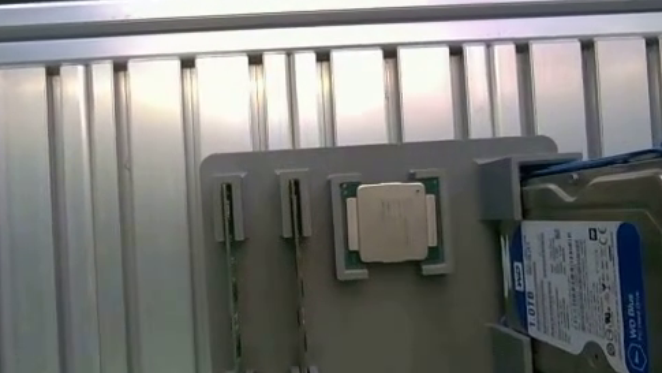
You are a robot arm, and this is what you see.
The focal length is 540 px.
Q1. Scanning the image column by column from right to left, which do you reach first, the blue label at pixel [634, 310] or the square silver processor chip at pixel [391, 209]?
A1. The blue label

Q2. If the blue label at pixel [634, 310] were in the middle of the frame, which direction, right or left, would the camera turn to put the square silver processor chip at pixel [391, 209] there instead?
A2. Left

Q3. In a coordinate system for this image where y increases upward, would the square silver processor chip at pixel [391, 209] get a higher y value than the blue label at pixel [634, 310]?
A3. Yes

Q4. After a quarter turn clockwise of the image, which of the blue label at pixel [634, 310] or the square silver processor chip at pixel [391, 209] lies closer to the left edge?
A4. The blue label

